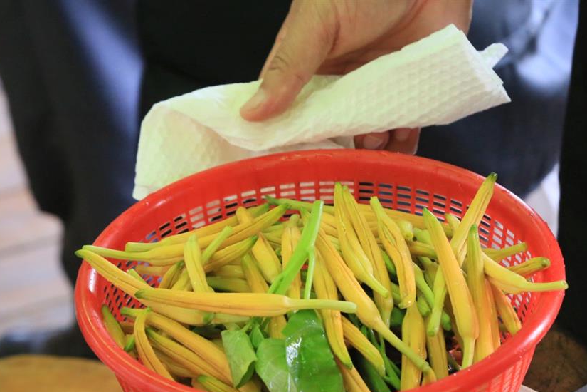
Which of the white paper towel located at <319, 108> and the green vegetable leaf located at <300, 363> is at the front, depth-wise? Should be the green vegetable leaf.
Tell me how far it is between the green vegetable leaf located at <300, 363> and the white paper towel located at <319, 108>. That's roughly 23.3 centimeters.
